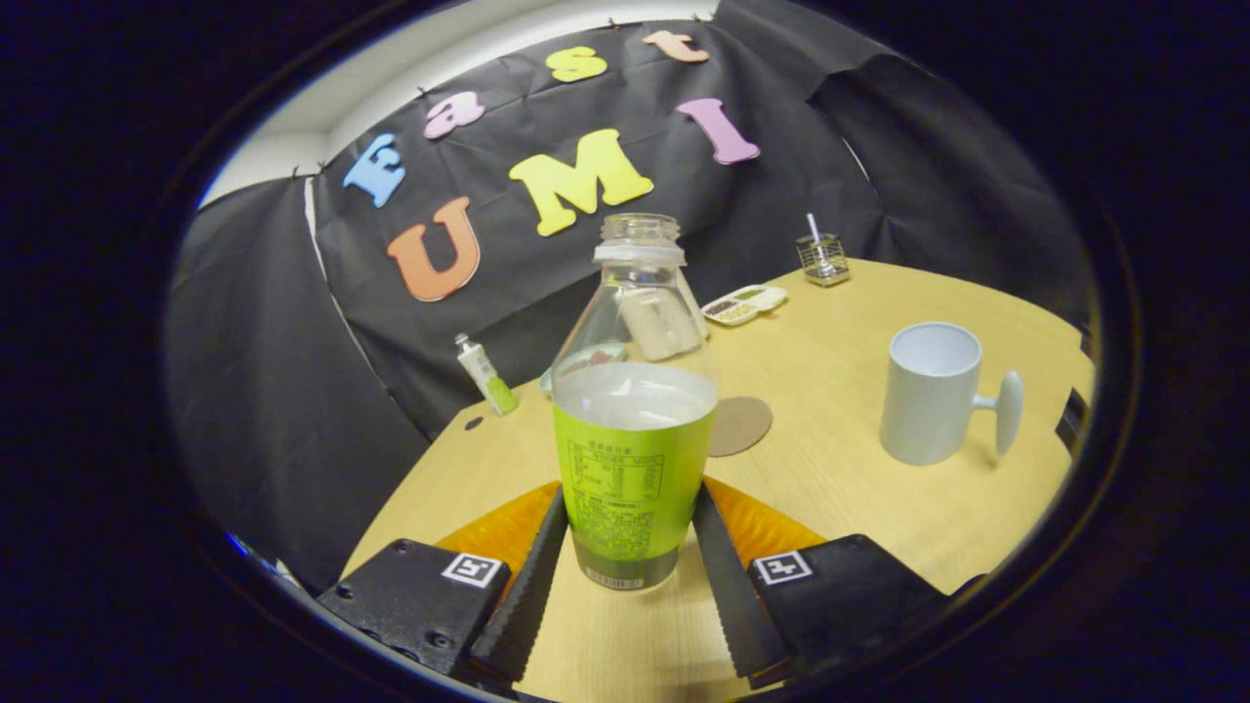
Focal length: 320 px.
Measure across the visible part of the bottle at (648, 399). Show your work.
Physical size ~ 4.8 cm
Endpoints: (554, 408), (715, 393)
Apparent size = sqrt((715 - 554)**2 + (408 - 393)**2) = 162 px
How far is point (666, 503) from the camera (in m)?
0.09
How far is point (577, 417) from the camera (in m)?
0.09
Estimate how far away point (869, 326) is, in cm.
34.3
